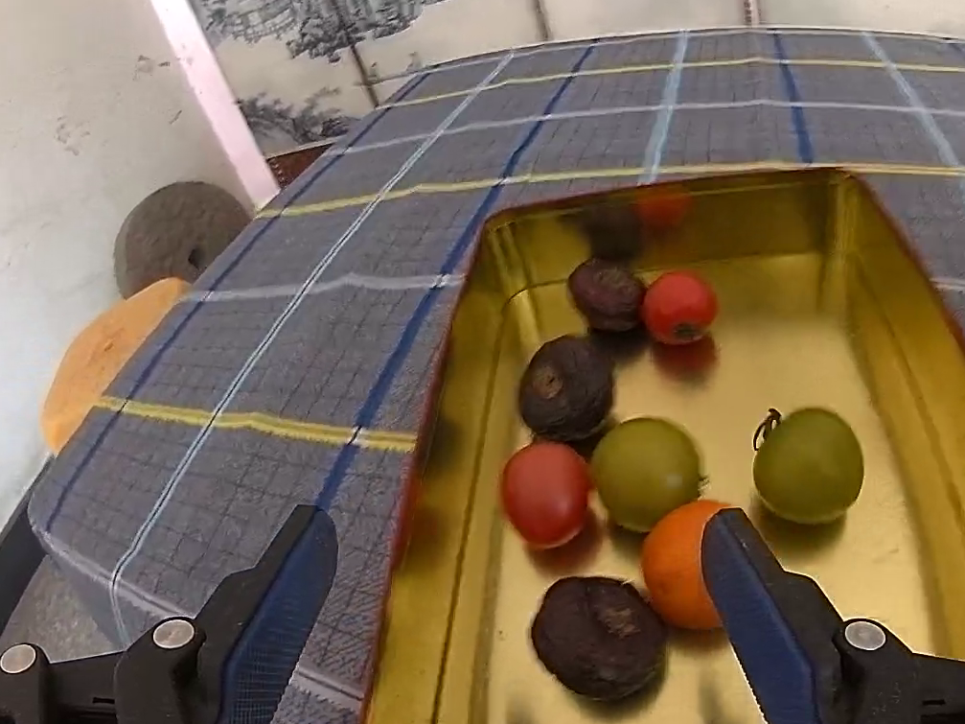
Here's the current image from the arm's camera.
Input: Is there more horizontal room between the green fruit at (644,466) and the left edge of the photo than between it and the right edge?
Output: yes
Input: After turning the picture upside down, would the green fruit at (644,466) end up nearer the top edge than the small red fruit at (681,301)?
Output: yes
